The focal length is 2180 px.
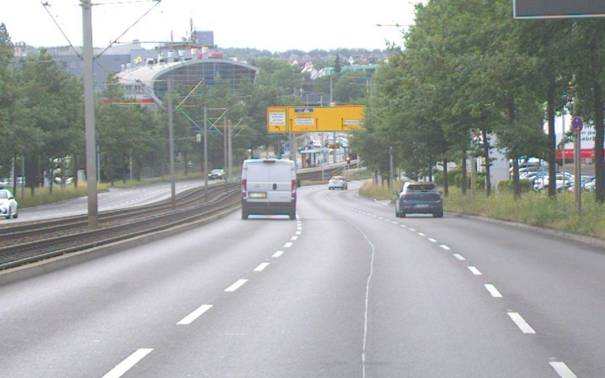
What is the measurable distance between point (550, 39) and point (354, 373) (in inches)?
1367

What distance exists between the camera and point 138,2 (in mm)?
70216

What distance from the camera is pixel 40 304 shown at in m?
24.0

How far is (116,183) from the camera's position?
7044 cm

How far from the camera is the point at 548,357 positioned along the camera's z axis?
1747 centimetres

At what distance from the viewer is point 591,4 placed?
1878 inches

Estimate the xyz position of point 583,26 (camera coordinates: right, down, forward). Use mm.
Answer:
(6793, -3911, 52594)

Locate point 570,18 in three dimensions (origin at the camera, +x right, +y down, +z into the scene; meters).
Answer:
(5.86, -3.71, 47.53)

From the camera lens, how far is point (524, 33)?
190 ft

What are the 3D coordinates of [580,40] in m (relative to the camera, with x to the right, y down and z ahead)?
(7.24, -3.84, 56.48)

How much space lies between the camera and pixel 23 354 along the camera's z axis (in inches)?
694

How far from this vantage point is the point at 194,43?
70.1 meters

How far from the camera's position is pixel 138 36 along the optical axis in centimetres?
7021

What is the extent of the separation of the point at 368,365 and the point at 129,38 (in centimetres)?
5396
